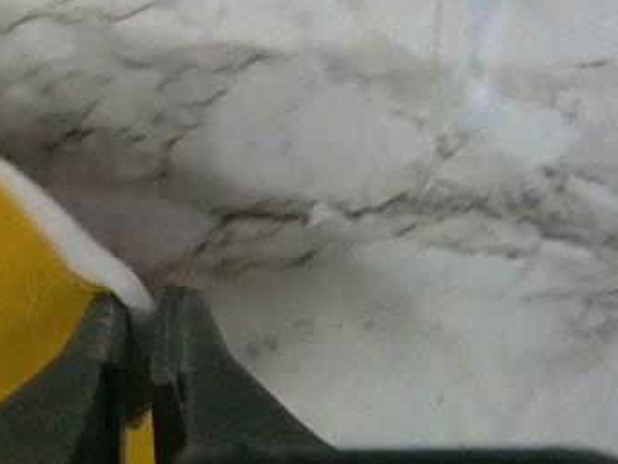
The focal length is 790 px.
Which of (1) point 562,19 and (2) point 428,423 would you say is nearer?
(1) point 562,19

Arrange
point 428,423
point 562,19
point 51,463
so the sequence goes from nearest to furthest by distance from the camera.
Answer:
1. point 51,463
2. point 562,19
3. point 428,423

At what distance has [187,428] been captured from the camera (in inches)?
3.22

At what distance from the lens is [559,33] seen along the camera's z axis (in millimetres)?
234

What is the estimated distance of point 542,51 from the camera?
235 millimetres

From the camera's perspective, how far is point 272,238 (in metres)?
0.25

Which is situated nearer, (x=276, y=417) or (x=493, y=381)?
(x=276, y=417)

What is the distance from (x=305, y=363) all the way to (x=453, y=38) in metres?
0.11

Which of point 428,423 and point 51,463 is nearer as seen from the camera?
point 51,463

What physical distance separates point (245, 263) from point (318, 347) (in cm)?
3.5

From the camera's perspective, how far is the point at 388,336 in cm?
25.2

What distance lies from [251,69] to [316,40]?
0.02 m

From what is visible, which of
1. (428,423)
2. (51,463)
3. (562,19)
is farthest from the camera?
(428,423)

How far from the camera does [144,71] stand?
246 mm

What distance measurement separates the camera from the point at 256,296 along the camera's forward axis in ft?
0.83

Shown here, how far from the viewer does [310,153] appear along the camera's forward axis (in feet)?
0.81

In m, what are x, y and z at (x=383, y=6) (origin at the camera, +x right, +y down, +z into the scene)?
(0.021, -0.067, 0.237)

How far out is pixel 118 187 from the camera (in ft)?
0.83

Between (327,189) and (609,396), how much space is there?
103mm

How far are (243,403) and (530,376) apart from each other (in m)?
0.18

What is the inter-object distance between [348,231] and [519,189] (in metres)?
0.05

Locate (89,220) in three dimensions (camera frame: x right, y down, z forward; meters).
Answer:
(-0.073, -0.004, 0.255)

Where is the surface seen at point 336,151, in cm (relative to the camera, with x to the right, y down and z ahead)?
(0.8, -2.5, 24.4)
